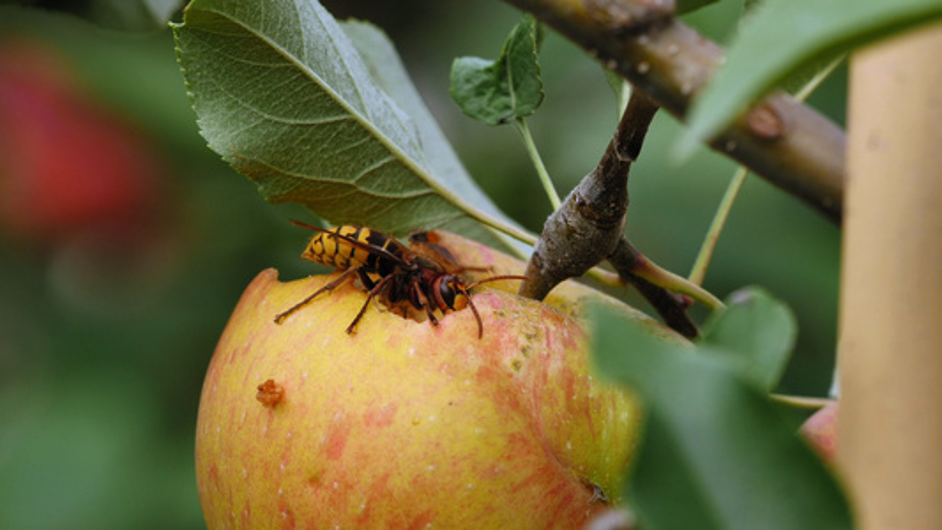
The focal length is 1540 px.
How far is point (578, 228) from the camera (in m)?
0.225
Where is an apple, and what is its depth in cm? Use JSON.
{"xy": [822, 430], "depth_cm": 23.6}
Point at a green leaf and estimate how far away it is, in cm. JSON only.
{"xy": [501, 80], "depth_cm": 25.6}
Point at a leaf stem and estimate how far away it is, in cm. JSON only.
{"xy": [716, 227], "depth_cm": 26.0}
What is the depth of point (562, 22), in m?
0.169
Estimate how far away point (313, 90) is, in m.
0.244
